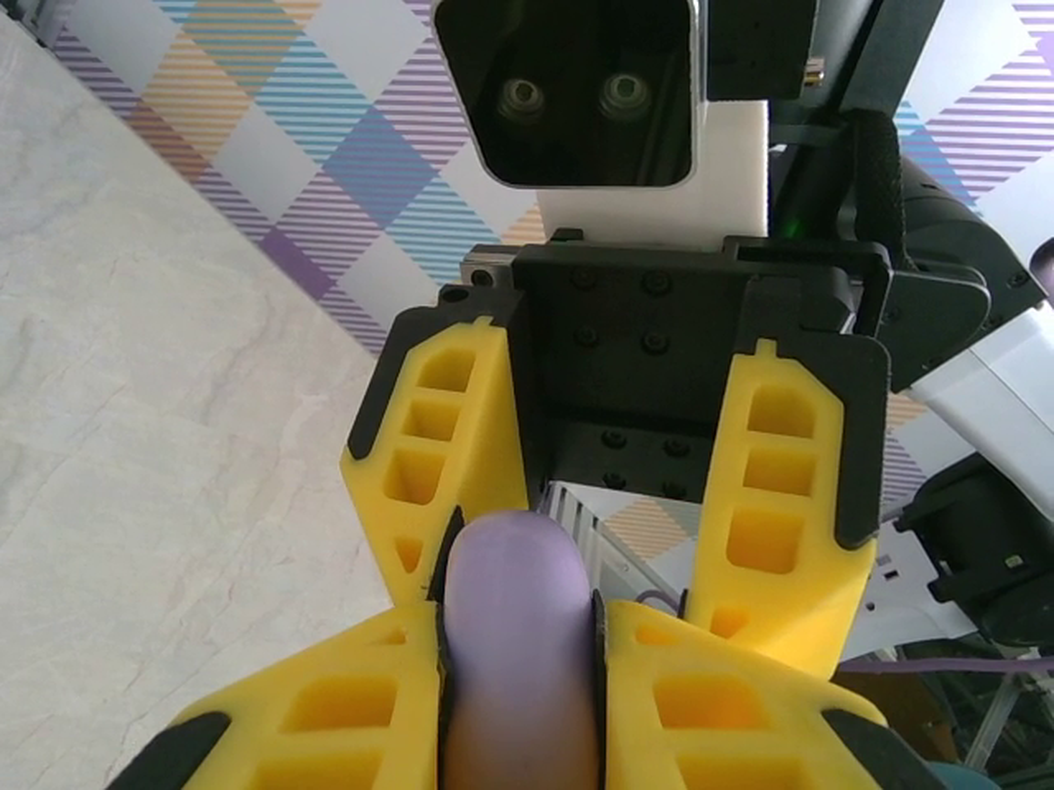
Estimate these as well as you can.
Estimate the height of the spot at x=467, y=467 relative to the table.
Approximately 33.0 centimeters.
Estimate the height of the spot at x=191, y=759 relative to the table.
Approximately 33.6 centimeters.
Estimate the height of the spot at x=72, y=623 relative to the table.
Approximately 0.0 centimeters.
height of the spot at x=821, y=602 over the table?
Approximately 36.9 centimeters.
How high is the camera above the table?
Approximately 39.7 centimeters.
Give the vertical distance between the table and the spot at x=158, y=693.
Approximately 0.0 centimeters.
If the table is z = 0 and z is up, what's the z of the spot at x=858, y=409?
Approximately 38.6 centimeters.
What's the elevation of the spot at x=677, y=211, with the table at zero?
Approximately 37.8 centimeters.
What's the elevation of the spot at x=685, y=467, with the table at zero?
Approximately 34.2 centimeters.
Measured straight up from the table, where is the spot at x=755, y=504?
Approximately 36.7 centimeters.
